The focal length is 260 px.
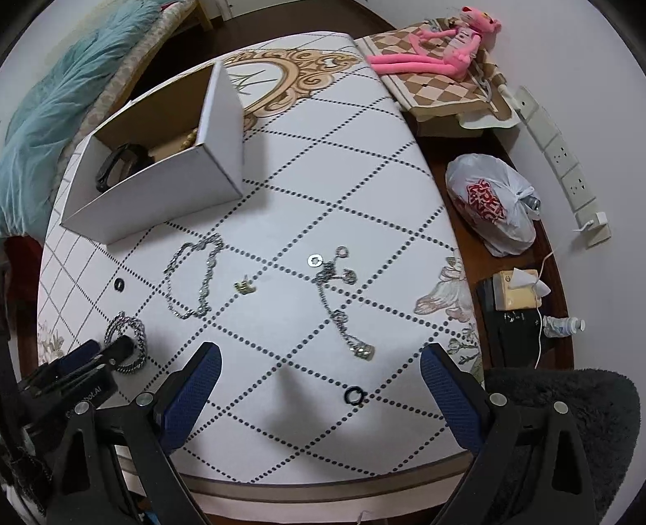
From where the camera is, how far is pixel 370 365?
15.0 centimetres

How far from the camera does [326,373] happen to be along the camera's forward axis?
0.151m

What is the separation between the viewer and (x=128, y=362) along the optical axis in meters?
0.166

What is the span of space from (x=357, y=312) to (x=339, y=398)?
0.189 feet

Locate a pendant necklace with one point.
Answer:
(339, 317)

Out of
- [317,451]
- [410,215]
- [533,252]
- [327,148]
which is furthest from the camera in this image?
[533,252]

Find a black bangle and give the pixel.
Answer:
(115, 167)

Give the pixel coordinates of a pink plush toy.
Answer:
[438, 46]

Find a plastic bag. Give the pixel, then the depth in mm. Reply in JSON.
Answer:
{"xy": [491, 204], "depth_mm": 441}

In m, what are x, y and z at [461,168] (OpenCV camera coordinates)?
(0.354, -0.244, 0.551)

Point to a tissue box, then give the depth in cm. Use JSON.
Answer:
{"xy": [517, 293], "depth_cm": 46.5}

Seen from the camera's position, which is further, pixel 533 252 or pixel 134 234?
pixel 533 252

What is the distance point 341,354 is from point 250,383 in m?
0.065

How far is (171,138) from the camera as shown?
22.4cm

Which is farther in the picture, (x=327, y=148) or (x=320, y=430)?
(x=327, y=148)

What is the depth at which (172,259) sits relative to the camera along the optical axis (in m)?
0.186

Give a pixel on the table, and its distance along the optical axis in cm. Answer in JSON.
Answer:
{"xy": [363, 167], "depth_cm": 18.9}

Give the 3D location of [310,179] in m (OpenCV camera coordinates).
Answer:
(-0.010, -0.065, 0.191)

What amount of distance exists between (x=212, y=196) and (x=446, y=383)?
19.4 cm

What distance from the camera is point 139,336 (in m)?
0.172

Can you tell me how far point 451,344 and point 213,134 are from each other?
20.9 cm

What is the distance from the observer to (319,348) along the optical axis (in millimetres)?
157

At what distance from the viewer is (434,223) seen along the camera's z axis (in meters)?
0.171
